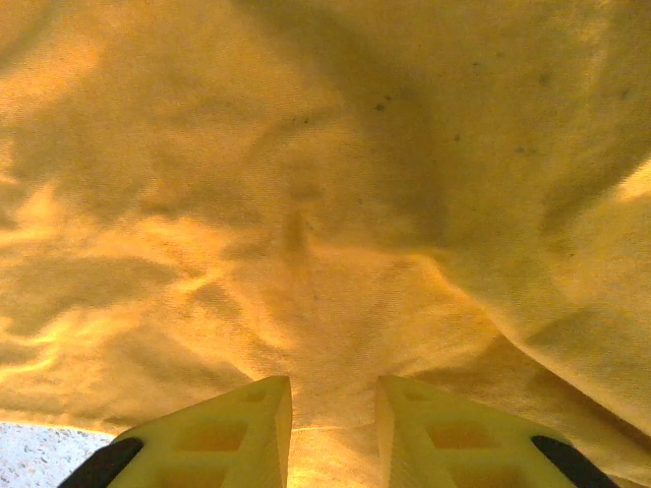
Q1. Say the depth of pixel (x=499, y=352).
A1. 13.1 centimetres

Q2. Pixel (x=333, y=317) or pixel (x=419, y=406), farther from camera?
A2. pixel (x=333, y=317)

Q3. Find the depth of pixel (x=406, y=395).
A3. 7.9 centimetres

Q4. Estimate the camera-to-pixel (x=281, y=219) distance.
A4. 13.7 centimetres

